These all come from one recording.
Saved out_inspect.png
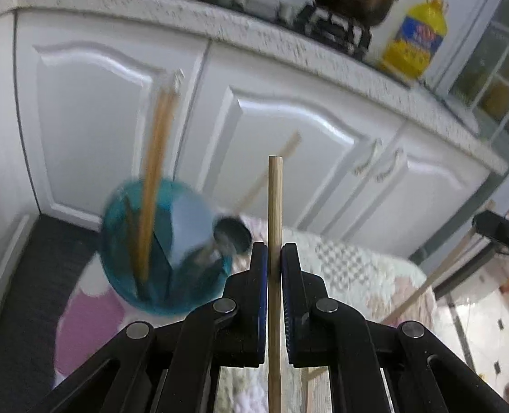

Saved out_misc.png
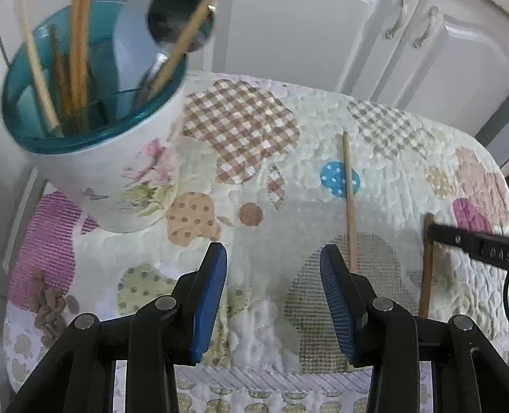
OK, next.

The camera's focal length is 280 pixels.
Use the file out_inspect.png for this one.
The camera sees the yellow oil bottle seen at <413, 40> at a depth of 73.0cm.
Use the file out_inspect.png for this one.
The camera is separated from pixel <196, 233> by 26.8cm.
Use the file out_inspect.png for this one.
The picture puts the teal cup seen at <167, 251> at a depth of 27.3cm.
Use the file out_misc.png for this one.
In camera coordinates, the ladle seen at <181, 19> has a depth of 11.1cm.
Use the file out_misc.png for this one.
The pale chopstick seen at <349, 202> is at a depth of 24.2cm.
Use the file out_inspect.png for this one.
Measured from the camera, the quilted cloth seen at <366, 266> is 46.7cm away.
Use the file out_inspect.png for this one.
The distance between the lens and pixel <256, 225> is 44.7cm.
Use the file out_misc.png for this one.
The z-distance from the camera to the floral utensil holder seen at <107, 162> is 12.3cm.
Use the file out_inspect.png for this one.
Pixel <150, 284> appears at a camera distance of 24.3cm.
